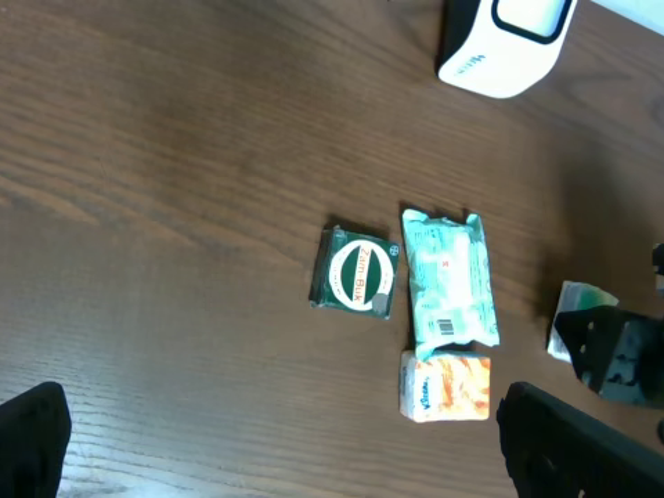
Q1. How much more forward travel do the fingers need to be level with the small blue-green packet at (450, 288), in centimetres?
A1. About 25.1 centimetres

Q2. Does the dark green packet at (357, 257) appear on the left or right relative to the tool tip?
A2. Right

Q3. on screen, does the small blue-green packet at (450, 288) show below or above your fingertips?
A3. Above

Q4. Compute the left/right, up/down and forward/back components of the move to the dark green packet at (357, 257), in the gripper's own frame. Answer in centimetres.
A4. Right: 6.1 centimetres, down: 9.1 centimetres, forward: 24.8 centimetres

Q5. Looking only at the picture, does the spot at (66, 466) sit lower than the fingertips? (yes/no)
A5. Yes

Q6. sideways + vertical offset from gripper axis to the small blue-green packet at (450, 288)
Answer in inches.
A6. Right: 5.6 inches, down: 4.8 inches

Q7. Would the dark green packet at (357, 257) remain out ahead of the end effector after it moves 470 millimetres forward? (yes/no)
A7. No

